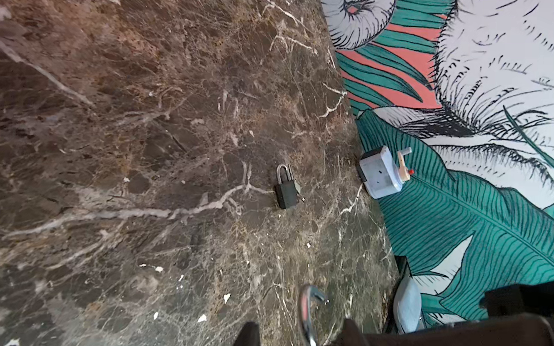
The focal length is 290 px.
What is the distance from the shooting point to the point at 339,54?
2.252ft

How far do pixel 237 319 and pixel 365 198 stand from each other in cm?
39.0

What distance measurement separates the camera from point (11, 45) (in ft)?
0.582

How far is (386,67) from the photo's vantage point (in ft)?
2.081

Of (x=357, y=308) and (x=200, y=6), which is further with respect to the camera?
(x=357, y=308)

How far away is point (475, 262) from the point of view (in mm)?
632

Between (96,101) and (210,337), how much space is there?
0.615 feet

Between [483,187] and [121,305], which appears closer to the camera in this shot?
[121,305]

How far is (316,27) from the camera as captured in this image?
552mm

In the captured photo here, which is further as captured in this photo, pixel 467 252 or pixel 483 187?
pixel 467 252

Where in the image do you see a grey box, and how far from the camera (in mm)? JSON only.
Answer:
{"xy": [380, 176], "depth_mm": 555}

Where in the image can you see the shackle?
(309,322)

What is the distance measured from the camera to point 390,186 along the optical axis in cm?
55.2

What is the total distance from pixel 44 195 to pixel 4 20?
0.097 meters

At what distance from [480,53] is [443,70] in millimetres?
67

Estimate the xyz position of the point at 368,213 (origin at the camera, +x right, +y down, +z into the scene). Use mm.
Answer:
(189, 78, 582)

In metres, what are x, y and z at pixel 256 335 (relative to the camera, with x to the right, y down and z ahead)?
(-0.006, 0.046, 0.089)

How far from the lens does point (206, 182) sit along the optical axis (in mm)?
270

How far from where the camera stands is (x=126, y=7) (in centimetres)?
24.1
